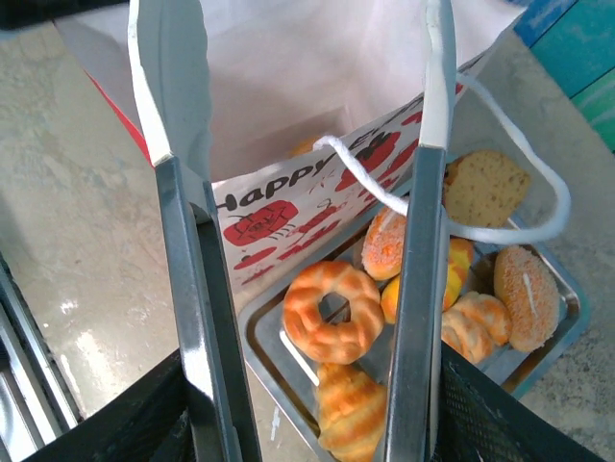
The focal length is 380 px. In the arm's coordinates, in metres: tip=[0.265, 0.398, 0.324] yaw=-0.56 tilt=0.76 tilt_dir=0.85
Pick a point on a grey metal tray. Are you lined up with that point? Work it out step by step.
Grey metal tray: pixel (263, 336)
Spot straight below the gripper: (271, 339)
Gap right in the image ≈ -0.009 m
Gap up in the image ≈ 0.003 m
Image right, in the arm's axes = (cos(yaw), sin(yaw)) = (cos(-0.56), sin(-0.56)) = (0.847, -0.531)
Image up, in the arm's axes = (-sin(yaw), cos(yaw)) = (0.531, 0.847)
Move = gap right × image right + gap up × image up = -0.009 × (0.847, -0.531) + 0.003 × (0.531, 0.847) = (-0.006, 0.007) m
Goal = tip + move = (0.265, 0.398) + (-0.006, 0.007) = (0.259, 0.405) m
Length of the move = √((-0.006)² + 0.007²) = 0.009 m
Lined up (within 0.02 m)? 0.009 < 0.02, so yes
